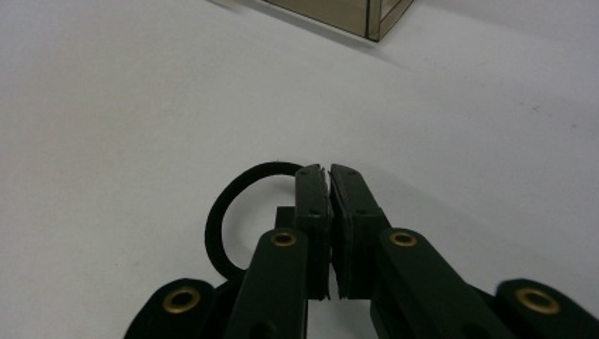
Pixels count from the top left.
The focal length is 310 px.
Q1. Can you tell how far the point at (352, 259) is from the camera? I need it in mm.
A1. 75

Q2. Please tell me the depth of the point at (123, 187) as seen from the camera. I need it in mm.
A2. 144

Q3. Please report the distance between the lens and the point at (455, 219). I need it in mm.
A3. 113

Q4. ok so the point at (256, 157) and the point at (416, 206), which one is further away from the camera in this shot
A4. point at (256, 157)

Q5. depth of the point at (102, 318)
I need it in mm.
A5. 116

